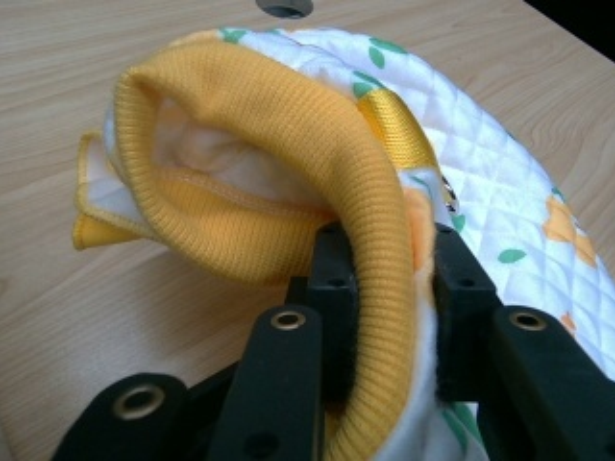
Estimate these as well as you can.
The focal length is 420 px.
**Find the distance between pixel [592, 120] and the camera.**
approx. 12.9 in

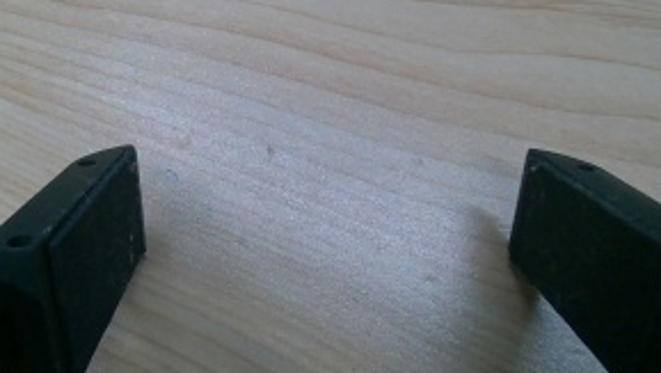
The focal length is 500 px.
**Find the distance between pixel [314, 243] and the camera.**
approx. 4.1 in

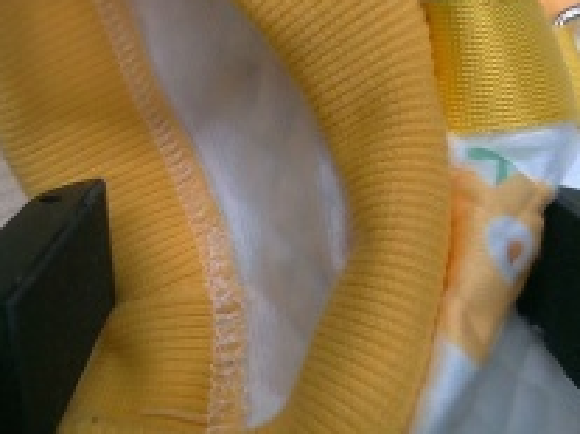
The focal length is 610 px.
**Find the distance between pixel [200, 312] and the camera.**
approx. 3.6 in

